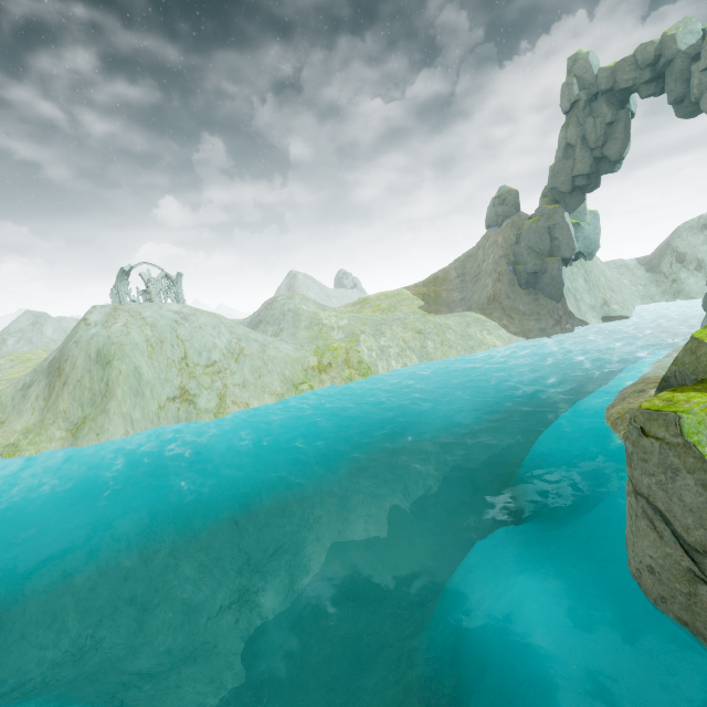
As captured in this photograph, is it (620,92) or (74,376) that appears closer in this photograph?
(74,376)

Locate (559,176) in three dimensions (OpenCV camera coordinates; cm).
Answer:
(2519, -2168, 4322)

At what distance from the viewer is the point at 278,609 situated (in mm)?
17016

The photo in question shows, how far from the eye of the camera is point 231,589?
1738cm

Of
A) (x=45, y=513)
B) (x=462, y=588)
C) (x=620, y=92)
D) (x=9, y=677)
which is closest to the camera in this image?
(x=462, y=588)

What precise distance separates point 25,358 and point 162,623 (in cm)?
5264

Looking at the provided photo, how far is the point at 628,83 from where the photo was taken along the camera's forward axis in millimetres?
36281

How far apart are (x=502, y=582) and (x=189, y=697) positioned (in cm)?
1222

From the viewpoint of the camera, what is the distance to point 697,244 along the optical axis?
56844 millimetres

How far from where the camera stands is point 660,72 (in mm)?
34344

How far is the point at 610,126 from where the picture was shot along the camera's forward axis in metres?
39.0

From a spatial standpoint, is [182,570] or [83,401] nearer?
[182,570]

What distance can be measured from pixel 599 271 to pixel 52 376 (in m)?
60.9

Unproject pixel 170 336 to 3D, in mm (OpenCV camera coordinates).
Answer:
(-13697, -1283, 26484)

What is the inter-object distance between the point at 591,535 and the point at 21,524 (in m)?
26.0

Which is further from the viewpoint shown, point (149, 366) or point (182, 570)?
point (149, 366)

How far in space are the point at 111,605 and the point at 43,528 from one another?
5675mm

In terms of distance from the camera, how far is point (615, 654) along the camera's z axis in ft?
24.4

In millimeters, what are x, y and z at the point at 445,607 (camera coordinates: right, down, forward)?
(3121, 8578, 11961)

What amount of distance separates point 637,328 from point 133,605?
5361 cm

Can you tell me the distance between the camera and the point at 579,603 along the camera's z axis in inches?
345

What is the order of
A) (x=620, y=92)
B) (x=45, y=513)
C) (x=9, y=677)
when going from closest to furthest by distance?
(x=9, y=677) < (x=45, y=513) < (x=620, y=92)

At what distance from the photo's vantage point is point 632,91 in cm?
3688
